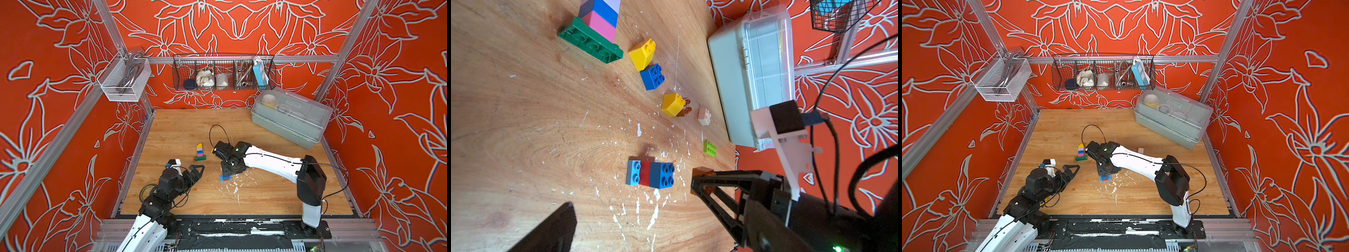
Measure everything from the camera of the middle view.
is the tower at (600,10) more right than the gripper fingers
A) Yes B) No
B
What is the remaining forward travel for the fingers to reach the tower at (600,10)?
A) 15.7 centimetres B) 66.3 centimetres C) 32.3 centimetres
A
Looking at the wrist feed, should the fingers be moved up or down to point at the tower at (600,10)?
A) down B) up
B
